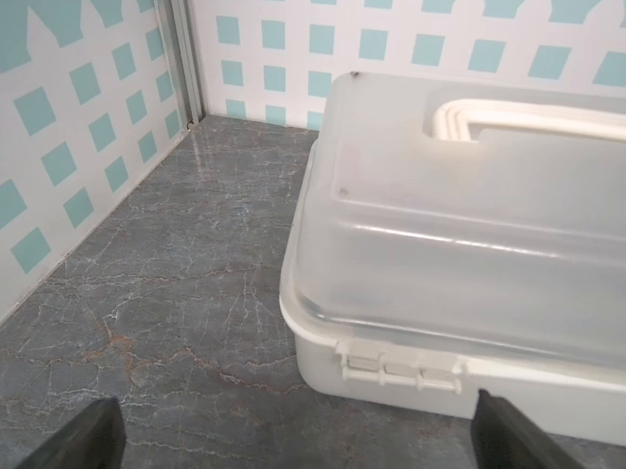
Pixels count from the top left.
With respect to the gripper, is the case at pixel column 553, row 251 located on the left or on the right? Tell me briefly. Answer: Hmm, right.
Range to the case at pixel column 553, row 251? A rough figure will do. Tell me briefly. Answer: The depth is 130 mm.
